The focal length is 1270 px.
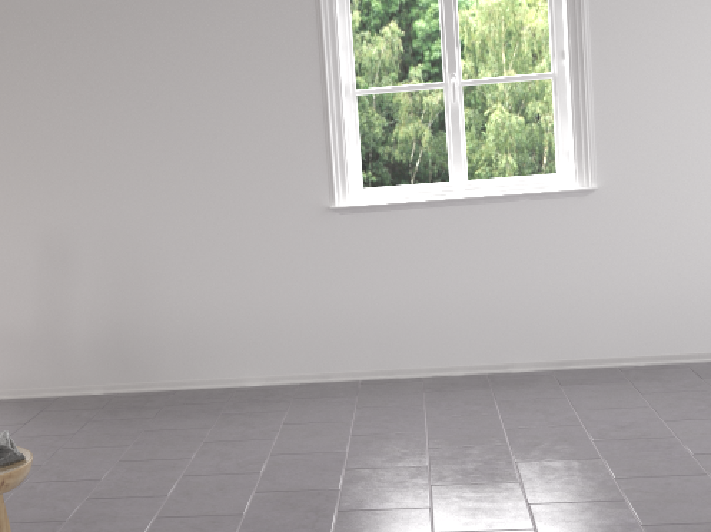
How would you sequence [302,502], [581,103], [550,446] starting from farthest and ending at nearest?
[581,103]
[550,446]
[302,502]

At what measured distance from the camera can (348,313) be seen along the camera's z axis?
20.4ft

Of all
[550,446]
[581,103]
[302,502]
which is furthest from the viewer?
[581,103]

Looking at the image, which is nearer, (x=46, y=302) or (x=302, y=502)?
(x=302, y=502)

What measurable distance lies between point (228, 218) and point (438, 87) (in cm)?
120

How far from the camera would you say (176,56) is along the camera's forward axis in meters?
6.10

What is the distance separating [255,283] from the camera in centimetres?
621

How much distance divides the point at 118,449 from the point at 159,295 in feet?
4.16

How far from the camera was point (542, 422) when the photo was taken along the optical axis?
5175 millimetres

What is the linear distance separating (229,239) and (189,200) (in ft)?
0.90

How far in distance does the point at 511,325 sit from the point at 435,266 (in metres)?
0.46

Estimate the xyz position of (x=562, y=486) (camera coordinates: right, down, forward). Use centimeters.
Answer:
(68, 73, 428)

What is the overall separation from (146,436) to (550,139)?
96.7 inches

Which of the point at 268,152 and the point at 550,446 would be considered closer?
the point at 550,446

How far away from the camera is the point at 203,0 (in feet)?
19.9

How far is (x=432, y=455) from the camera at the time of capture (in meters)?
4.76

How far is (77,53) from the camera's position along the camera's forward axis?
612cm

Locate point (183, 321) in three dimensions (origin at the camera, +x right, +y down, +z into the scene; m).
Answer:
(-0.85, 0.27, 6.25)

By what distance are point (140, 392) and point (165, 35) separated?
69.6 inches

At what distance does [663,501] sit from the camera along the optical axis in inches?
160

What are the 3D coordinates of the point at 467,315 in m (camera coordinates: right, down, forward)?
(0.53, 0.24, 6.19)

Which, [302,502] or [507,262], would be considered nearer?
[302,502]

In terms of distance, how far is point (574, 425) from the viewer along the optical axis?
510cm
